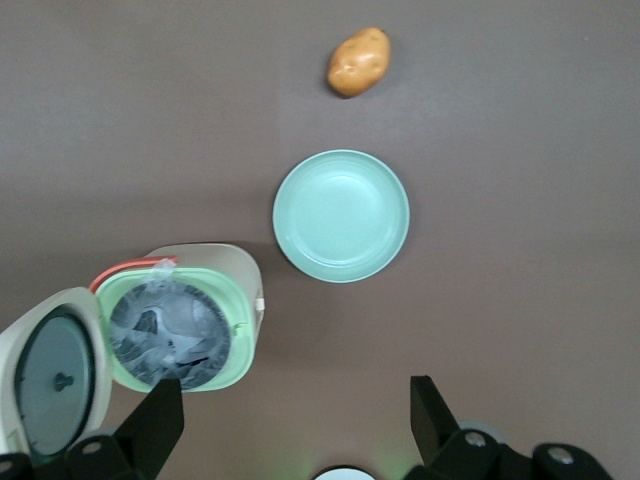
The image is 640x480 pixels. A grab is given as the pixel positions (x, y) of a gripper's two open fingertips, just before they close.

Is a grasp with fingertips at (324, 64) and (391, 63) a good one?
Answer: Yes

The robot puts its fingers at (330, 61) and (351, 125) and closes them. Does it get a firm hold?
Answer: No

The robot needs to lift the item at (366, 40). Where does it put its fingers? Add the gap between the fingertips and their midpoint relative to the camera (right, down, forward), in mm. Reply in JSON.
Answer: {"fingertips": [[341, 36], [375, 93]], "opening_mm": 87, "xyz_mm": [47, -237, 517]}

